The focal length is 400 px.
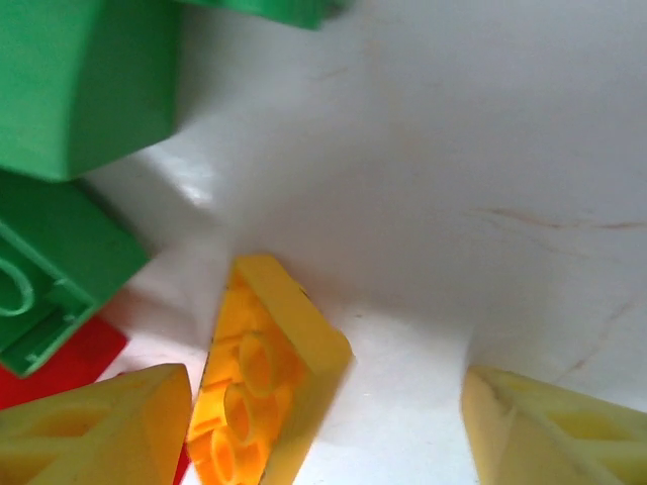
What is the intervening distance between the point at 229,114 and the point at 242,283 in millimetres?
34

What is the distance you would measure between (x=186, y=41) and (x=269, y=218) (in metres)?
0.036

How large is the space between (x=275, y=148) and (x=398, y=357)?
0.185 ft

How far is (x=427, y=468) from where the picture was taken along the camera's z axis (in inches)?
4.36

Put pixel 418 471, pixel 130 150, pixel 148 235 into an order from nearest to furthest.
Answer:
pixel 130 150, pixel 148 235, pixel 418 471

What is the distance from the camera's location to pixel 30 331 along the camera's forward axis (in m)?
0.079

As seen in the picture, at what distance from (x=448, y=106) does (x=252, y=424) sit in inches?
2.83

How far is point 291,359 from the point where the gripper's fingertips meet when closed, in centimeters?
2.8

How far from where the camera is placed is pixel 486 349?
0.298 feet

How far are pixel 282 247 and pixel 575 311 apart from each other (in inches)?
2.53

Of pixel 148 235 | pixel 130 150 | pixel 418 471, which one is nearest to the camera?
pixel 130 150

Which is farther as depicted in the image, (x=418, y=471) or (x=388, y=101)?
(x=418, y=471)

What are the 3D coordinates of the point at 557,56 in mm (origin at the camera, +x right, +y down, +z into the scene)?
(39, -31, 65)

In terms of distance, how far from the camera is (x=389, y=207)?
0.080m

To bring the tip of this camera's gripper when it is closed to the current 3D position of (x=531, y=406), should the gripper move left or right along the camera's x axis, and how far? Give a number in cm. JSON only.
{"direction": "right", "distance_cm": 3.6}

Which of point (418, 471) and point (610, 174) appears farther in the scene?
point (418, 471)

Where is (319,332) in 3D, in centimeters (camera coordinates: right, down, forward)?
(0.0, 1.7, 7.3)

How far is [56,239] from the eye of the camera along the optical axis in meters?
0.073

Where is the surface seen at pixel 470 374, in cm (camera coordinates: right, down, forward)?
(3.4, 3.0, 9.0)

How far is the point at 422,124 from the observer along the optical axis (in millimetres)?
72

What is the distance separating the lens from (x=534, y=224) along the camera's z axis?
77 millimetres

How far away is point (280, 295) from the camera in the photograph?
79 millimetres

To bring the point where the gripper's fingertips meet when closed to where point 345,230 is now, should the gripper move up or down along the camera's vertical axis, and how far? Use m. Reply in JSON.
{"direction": "up", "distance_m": 0.036}

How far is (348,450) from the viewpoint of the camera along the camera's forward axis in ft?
0.367

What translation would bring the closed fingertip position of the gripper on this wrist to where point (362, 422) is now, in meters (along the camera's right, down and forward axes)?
(0.010, 0.015, 0.012)

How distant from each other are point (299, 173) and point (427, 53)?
0.031 metres
